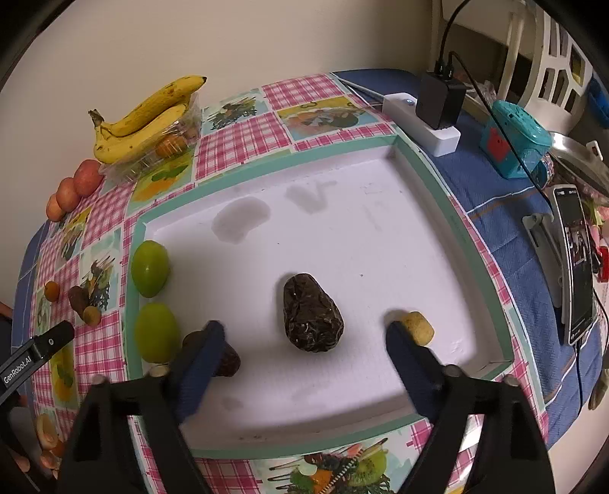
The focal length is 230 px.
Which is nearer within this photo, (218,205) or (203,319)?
(203,319)

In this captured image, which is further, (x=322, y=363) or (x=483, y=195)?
(x=483, y=195)

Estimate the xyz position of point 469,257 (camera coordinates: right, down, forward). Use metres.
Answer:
(0.130, -0.003, 0.150)

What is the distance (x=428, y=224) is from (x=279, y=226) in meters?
0.13

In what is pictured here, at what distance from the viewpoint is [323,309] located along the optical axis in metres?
0.14

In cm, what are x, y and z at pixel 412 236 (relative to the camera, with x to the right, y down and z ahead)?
(9.2, -2.1, 18.1)

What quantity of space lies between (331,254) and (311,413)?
0.404 ft

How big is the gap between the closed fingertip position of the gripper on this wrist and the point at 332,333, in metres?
0.02

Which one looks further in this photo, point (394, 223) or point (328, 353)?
point (394, 223)

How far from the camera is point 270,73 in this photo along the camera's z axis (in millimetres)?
336

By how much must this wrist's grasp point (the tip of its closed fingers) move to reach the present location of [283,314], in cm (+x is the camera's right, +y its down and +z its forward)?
(-1.6, 0.3, 4.1)

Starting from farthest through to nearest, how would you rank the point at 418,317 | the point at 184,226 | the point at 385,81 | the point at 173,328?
the point at 385,81 → the point at 184,226 → the point at 173,328 → the point at 418,317

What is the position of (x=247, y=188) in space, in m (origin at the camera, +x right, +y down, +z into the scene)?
(-0.055, -0.072, 0.219)

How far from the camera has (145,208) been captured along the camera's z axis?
9.59 inches

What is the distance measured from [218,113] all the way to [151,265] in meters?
0.31

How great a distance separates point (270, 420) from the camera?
13.9 centimetres

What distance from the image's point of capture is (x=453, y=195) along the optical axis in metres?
0.20

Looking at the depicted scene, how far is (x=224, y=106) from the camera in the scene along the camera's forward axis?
1.114ft

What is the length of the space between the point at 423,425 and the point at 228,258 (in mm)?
209

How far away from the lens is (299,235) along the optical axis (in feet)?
0.64

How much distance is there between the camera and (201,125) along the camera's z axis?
32.3cm

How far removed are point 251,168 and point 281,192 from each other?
3.8 cm

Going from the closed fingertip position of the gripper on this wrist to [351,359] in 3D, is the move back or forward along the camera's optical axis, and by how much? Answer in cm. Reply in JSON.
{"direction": "forward", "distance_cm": 2.1}

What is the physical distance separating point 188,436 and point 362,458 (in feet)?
0.46

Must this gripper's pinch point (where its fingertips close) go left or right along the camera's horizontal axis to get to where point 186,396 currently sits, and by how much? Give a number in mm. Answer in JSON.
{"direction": "left", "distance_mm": 42}

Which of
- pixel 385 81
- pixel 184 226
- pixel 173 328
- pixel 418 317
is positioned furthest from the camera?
pixel 385 81

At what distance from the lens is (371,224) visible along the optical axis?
19.1 cm
